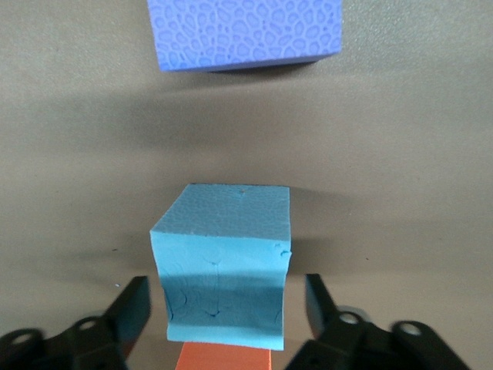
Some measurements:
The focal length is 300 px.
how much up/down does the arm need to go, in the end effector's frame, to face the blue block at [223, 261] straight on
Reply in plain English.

In end-effector coordinates, the vertical delta from the gripper's pointing axis to the blue block at [223, 261] is 32 millimetres up.

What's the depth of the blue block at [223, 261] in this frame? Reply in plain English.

The estimated depth of the blue block at [223, 261] from the camera is 125 millimetres.

